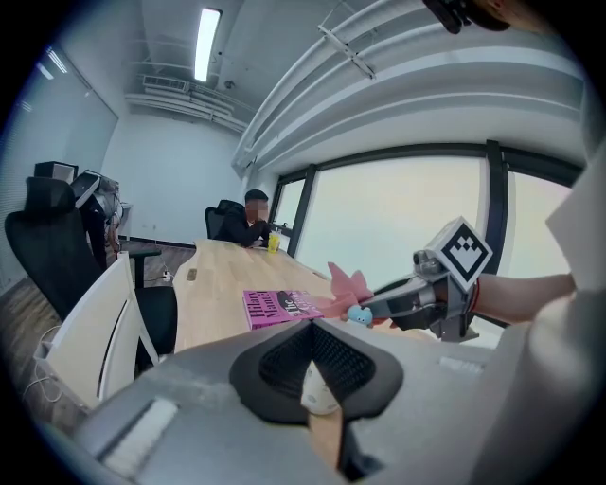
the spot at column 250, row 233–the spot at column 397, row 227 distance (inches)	42.5
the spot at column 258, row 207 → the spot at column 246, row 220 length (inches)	6.4
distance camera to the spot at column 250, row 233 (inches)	42.6
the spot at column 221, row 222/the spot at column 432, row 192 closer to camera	spot at column 432, row 192
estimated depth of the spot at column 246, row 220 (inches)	46.3
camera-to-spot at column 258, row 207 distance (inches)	44.3
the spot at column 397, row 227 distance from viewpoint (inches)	34.5
